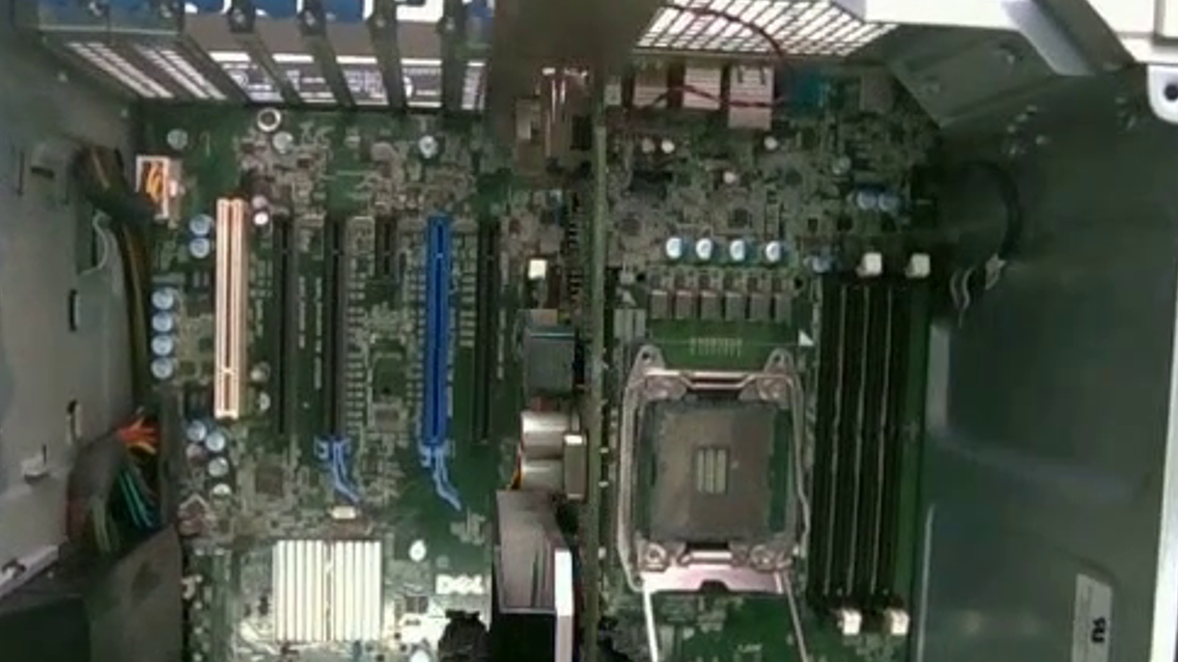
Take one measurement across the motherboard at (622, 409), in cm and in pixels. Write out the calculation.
Actual size ≈ 30.5 cm
Edge pixels: (182, 421), (920, 402)
Size in the image = √((920 - 182)² + (421 - 402)²) = 738 px
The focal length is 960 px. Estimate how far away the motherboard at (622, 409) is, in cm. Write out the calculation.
Distance = focal length × actual size / size in the image = 960 × 30.5 / 738 = 39.7 cm
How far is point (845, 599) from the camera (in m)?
0.40
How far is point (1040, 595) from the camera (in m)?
0.32
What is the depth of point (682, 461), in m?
0.40
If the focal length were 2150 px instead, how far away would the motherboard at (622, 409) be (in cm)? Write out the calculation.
Distance = focal length × actual size / size in the image = 2150 × 30.5 / 738 = 88.9 cm
